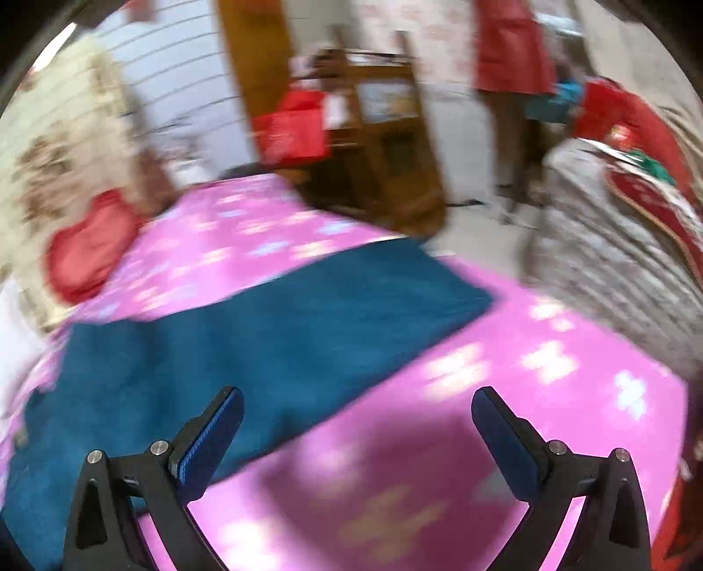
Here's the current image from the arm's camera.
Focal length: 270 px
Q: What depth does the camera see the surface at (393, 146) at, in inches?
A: Its depth is about 35.1 in.
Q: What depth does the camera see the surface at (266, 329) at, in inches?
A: Its depth is about 8.4 in.
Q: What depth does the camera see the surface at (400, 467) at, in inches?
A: Its depth is about 5.6 in.
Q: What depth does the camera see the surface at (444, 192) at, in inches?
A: Its depth is about 41.2 in.
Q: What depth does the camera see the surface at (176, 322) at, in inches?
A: Its depth is about 8.8 in.
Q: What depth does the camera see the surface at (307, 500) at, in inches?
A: Its depth is about 5.3 in.
